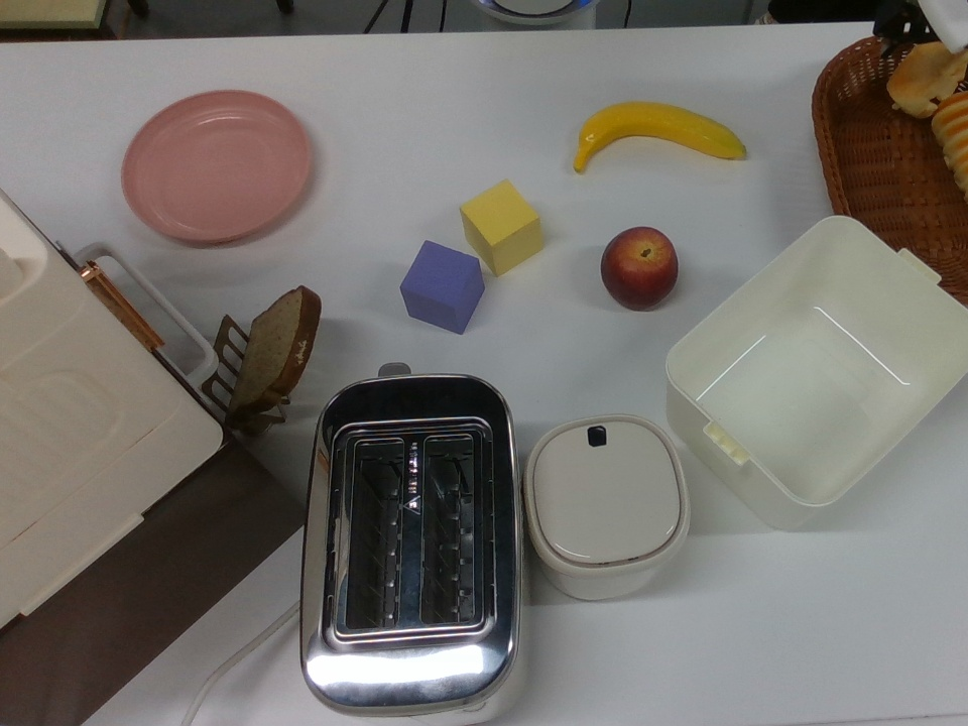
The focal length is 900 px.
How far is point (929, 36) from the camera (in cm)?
86.5
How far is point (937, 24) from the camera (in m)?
0.75
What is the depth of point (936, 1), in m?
0.74
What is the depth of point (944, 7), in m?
0.74
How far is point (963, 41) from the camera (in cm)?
74.4
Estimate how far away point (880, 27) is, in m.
0.88
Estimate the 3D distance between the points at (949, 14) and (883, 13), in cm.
15.7
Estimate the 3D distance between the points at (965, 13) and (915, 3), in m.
0.11
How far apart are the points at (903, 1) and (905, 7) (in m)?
0.006
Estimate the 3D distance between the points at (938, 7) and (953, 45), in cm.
3.4
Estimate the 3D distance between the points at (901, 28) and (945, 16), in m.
0.16
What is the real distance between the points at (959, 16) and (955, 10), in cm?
0.6
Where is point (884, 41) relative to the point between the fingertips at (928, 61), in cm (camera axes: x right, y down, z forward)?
-5.3, -1.1, -2.5
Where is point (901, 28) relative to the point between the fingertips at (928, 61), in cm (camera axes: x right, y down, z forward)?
-4.4, -1.5, -5.0
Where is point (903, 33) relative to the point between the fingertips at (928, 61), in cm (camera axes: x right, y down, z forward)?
-4.5, -0.7, -5.8
